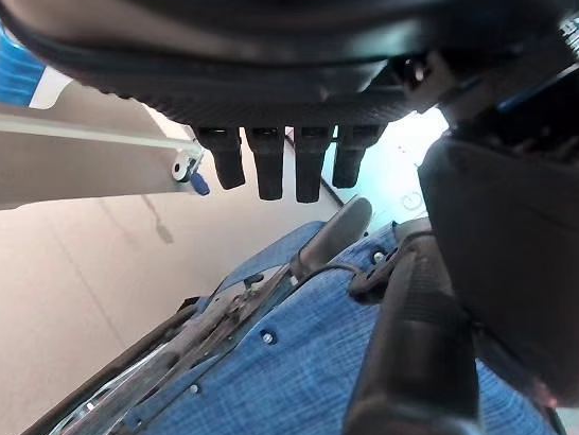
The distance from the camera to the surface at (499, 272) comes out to 0.059 meters.
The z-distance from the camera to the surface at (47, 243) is 0.671 meters.
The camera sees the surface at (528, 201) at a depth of 0.048 meters.
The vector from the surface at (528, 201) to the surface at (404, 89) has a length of 0.030 meters.
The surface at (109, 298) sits 0.690 meters from the camera.
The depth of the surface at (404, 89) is 0.062 meters.
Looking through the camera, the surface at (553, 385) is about 0.060 meters away.
